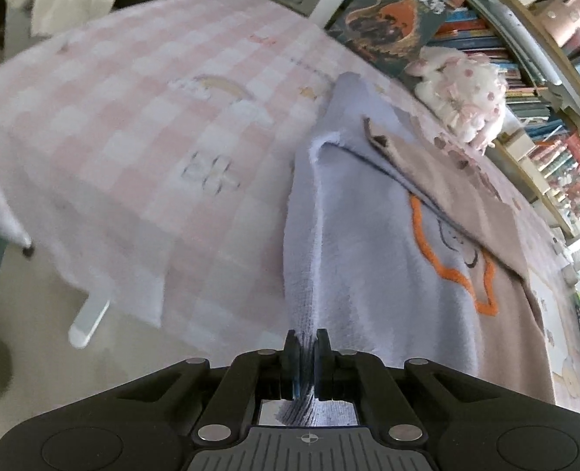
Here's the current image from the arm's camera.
Input: hey which is further back, the spot at pixel 424,389 or the spot at pixel 490,121
Output: spot at pixel 490,121
Input: I need to know: is the spot at pixel 90,212 over 30 cm from the camera?
Output: No.
Input: Does the camera see the spot at pixel 378,41 from a shorter distance than the spot at pixel 493,265?
Output: No.
Input: If I'm looking through this camera, how far away is the spot at pixel 421,106? Give it in cm. Round it. Just the number.
Output: 55
Input: the depth at the spot at pixel 394,177? Give it in cm. Round it. Just the number.
Output: 27
Input: dist the spot at pixel 424,389 to the spot at pixel 490,121? Give it in cm. Round it. Just the number.
Output: 65
Input: Distance of the spot at pixel 421,106 relative to the spot at pixel 90,212? Give it in cm. Round it. Just the number.
Output: 58
Input: what is distance between the spot at pixel 493,265 and the spot at pixel 394,177
Give it in cm. Round it. Just the number.
Output: 16
